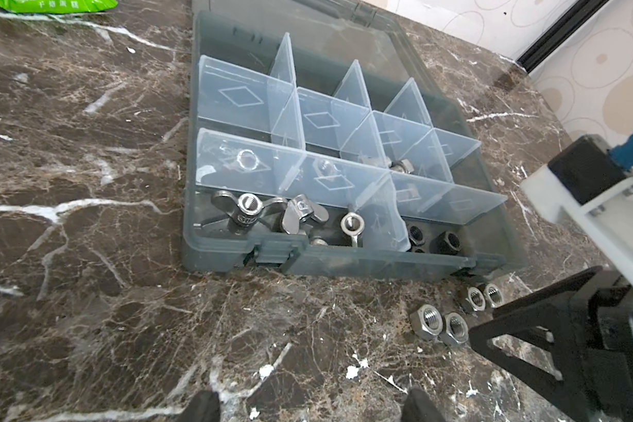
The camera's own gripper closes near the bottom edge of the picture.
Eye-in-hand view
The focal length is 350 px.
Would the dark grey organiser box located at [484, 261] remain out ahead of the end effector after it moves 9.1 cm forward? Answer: Yes
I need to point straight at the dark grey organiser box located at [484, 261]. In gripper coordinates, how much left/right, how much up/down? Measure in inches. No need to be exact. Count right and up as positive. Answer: +6, -3
